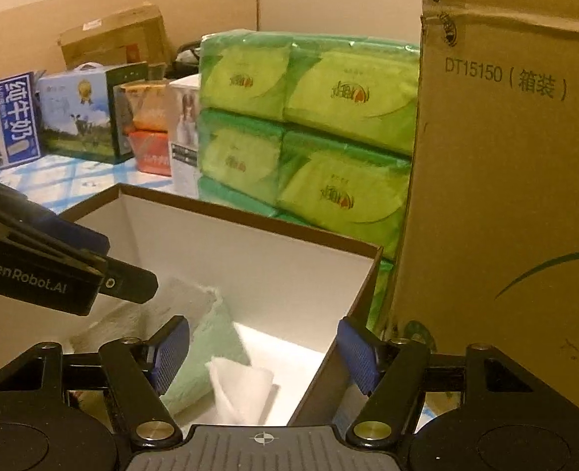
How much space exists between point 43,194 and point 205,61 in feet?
1.417

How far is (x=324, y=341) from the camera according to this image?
0.292 metres

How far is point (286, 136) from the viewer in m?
0.327

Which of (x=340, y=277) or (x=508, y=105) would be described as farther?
(x=340, y=277)

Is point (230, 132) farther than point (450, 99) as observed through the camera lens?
Yes

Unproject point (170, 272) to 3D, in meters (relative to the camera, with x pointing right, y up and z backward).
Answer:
(-0.114, -0.036, -0.341)

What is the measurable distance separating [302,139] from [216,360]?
0.196 meters

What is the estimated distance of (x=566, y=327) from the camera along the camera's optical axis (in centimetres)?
13.8

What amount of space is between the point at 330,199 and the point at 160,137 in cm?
41.8

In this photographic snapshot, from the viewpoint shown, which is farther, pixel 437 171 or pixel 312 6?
pixel 312 6

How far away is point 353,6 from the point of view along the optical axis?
3.214 feet

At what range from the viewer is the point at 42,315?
260 millimetres

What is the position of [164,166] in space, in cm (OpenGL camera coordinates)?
(-22.3, 12.5, -63.0)

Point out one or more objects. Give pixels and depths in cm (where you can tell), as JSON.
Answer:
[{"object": "small white cloth", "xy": [242, 393]}, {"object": "pale green cloth", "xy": [210, 347], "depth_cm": 27.0}, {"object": "large cardboard carton", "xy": [536, 188], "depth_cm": 14.7}, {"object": "grey cloth", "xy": [185, 298], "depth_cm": 29.0}]

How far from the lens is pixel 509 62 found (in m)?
0.141

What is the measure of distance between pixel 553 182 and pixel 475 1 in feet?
0.323

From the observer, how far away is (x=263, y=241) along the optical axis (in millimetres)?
273

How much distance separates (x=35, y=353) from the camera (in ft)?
0.239
